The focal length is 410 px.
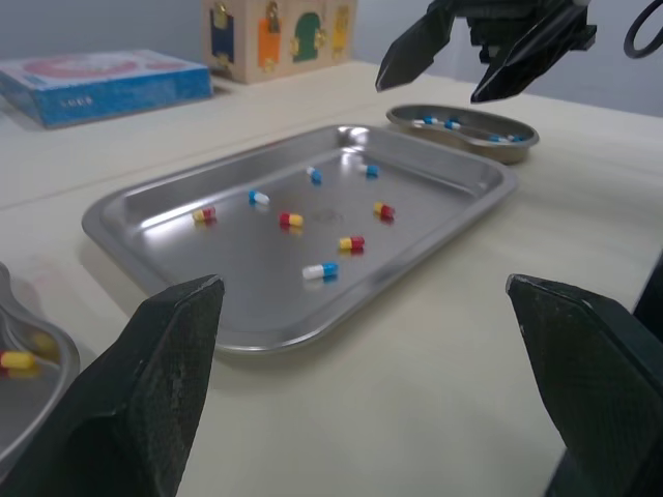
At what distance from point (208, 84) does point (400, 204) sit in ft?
1.330

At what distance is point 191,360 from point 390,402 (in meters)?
0.130

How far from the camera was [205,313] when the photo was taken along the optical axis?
8.7cm

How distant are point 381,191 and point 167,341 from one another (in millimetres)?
322

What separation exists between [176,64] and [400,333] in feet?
1.836

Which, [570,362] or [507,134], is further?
[507,134]

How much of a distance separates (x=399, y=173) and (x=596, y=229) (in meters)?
0.177

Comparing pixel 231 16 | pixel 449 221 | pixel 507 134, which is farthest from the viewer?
pixel 231 16

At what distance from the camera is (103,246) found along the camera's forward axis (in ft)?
0.808

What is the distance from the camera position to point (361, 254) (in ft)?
0.949

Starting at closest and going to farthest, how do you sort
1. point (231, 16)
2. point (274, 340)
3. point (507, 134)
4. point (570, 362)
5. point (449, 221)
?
point (570, 362)
point (274, 340)
point (449, 221)
point (507, 134)
point (231, 16)

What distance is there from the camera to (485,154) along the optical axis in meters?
0.424

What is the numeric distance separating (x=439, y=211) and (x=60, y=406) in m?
0.317

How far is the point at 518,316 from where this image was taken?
9.9 cm

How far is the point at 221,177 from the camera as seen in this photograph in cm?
36.1

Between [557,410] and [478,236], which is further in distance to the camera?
[478,236]

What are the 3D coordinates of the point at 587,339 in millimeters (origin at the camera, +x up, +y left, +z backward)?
(-16, -45, -72)

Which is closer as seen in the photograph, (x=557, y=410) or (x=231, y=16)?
(x=557, y=410)

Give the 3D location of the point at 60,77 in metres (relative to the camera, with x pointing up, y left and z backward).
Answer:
(0.219, 0.344, -0.512)

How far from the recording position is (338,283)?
0.260 m

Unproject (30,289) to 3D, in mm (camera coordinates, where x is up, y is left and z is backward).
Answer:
(-23, 177, -237)

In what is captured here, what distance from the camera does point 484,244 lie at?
295 millimetres

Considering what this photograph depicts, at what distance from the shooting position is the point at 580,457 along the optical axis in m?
0.074
